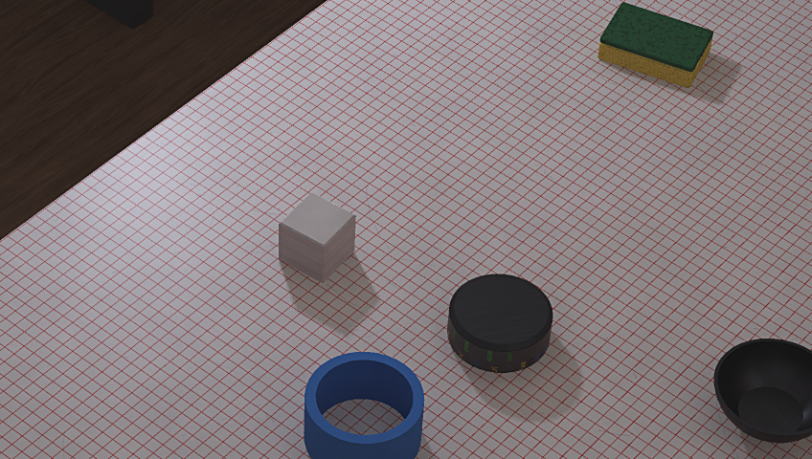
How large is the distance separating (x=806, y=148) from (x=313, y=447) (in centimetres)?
57.3

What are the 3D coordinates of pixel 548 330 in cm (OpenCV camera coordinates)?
(11.5, 8.2, 185.4)

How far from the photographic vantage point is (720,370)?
72.08 inches

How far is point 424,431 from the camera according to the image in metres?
1.815

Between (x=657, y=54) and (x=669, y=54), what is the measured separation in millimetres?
12

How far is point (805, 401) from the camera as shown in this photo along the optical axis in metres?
1.845

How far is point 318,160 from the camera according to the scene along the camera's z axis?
2.024 meters

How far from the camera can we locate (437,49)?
2135 millimetres

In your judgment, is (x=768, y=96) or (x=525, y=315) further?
(x=768, y=96)

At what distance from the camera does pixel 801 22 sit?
2.186m

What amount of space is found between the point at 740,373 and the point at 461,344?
0.747 feet

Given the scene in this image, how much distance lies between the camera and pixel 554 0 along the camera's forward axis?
2.192 m

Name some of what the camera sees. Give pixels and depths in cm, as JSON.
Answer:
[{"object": "can", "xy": [499, 323], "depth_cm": 185.1}, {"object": "cube", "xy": [317, 237], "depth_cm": 189.4}]

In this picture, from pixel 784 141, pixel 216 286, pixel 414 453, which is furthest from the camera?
pixel 784 141

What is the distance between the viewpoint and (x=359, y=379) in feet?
5.962

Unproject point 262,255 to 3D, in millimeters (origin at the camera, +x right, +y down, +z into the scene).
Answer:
(-121, 22, 1940)

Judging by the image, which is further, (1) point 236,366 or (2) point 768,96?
(2) point 768,96

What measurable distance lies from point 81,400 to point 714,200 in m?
0.586
